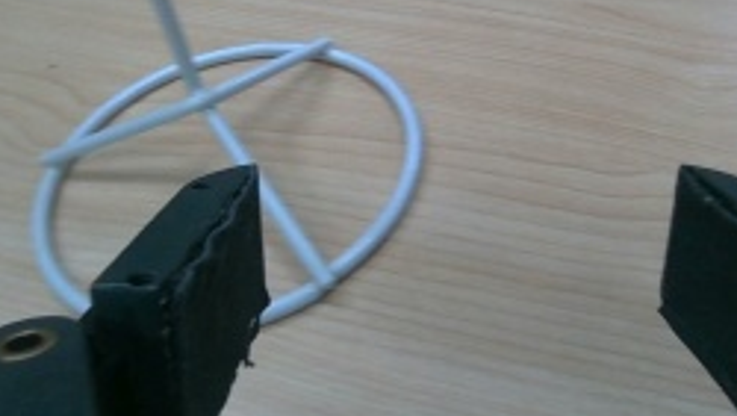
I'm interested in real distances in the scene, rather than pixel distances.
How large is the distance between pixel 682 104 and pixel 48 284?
0.713 feet

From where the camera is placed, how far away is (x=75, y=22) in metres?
0.312

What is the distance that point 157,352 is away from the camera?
0.069 meters

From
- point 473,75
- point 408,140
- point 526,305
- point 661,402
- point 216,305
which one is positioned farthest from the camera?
point 473,75

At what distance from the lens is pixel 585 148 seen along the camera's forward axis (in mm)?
211

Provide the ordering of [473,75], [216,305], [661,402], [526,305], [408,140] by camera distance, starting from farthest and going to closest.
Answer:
[473,75], [408,140], [526,305], [661,402], [216,305]

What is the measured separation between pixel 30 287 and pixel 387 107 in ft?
0.434

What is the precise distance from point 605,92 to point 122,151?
18.0 cm

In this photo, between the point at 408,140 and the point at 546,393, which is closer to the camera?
the point at 546,393

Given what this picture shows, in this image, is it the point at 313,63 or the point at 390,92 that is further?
the point at 313,63

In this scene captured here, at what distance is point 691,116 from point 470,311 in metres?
0.108

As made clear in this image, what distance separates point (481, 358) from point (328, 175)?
0.084 m

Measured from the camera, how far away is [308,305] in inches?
7.40

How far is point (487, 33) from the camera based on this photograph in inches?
10.25

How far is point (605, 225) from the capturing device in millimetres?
190

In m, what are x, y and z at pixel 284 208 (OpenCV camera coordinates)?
(-0.025, 0.000, 0.197)

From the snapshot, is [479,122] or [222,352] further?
[479,122]

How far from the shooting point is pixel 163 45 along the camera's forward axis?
289mm

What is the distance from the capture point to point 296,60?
252 mm

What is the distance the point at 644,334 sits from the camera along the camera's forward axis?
0.166m

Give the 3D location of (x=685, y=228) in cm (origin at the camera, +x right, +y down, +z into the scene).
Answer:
(4.7, 0.3, 9.1)

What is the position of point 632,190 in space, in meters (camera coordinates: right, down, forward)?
(0.083, -0.006, 0.197)

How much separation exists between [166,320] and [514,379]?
0.383 feet
